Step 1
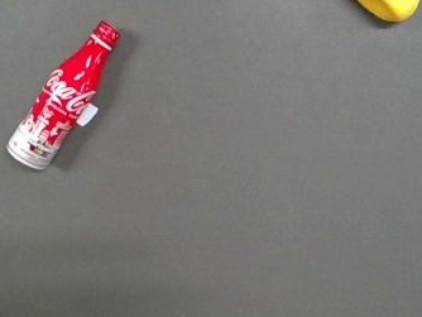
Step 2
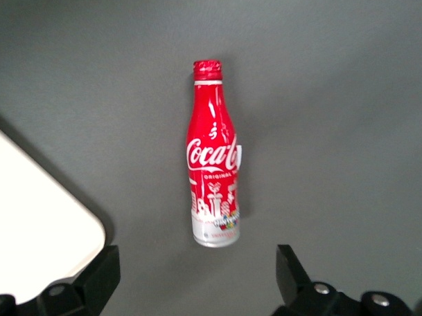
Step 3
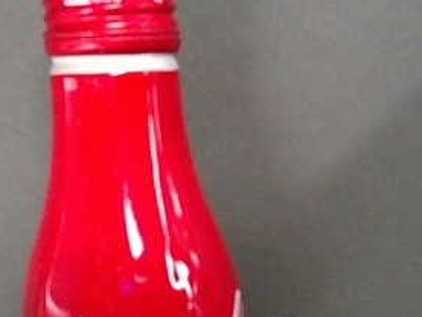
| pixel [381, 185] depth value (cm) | 16 |
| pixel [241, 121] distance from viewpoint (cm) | 16 |
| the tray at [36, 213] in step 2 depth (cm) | 29 |
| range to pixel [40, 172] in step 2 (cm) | 28 |
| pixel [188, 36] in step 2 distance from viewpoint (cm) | 27 |
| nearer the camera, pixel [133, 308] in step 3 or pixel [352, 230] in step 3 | pixel [133, 308] in step 3 |
